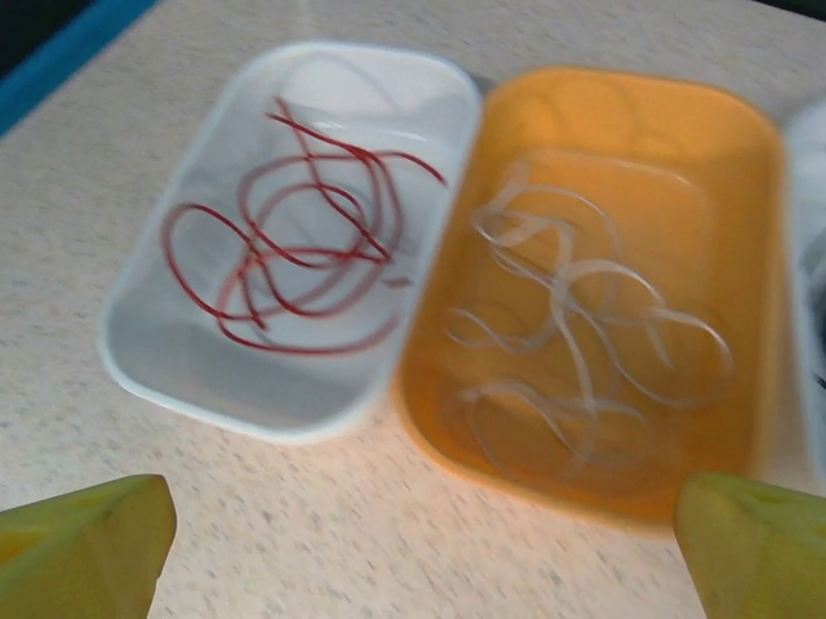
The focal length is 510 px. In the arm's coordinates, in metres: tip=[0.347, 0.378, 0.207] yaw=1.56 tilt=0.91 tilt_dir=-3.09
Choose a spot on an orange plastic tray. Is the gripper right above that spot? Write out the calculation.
Orange plastic tray: pixel (680, 161)
Where the gripper would land: (452, 536)
Offset right in the image ~ 0.154 m
Offset up in the image ~ 0.214 m
Image right, in the arm's axes = (cos(yaw), sin(yaw)) = (cos(1.56), sin(1.56)) = (0.011, 1.000)
Image up, in the arm's axes = (-sin(yaw), cos(yaw)) = (-1.000, 0.011)
Move = offset right * image right + offset up * image up = 0.154 * (0.011, 1.000) + 0.214 * (-1.000, 0.011) = (-0.212, 0.156) m
New position = tip + move = (0.347, 0.378) + (-0.212, 0.156) = (0.135, 0.534) m
Distance to move = sqrt((-0.212)**2 + 0.156**2) = 0.263 m
Lined up (within 0.02 m)? 0.263 >= 0.02, so no
